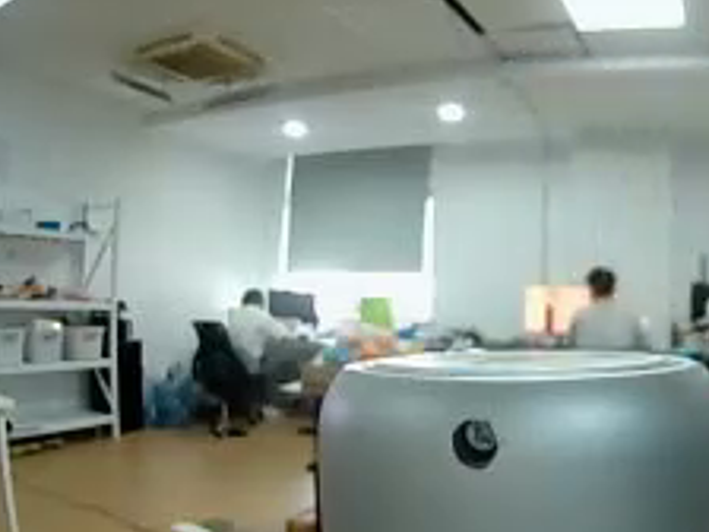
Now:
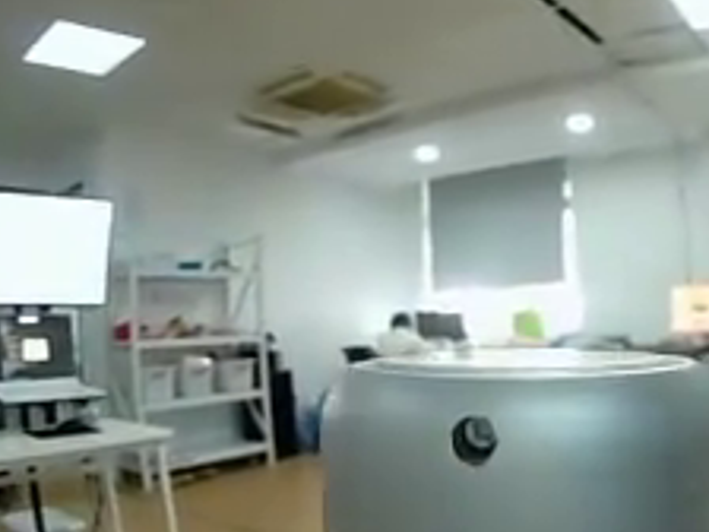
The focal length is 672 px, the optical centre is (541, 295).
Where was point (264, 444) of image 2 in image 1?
[109, 417]
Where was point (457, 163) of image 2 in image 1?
[324, 141]
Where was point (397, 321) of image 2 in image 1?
[248, 297]
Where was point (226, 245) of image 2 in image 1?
[86, 206]
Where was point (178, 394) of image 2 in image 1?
[27, 359]
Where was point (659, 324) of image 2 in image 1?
[512, 322]
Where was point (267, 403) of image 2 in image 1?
[114, 374]
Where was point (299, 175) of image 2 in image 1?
[164, 140]
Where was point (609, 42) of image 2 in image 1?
[491, 34]
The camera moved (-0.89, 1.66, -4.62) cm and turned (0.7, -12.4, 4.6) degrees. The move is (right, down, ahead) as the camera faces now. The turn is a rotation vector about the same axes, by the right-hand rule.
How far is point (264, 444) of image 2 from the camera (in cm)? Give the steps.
Match in image 1: (109, 417)
Lens distortion: too large to triangulate
Depth by eye ≈ 461.1 cm
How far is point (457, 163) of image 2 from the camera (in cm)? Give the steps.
Match in image 1: (324, 141)
Lens distortion: too large to triangulate
Depth by eye ≈ 555.1 cm
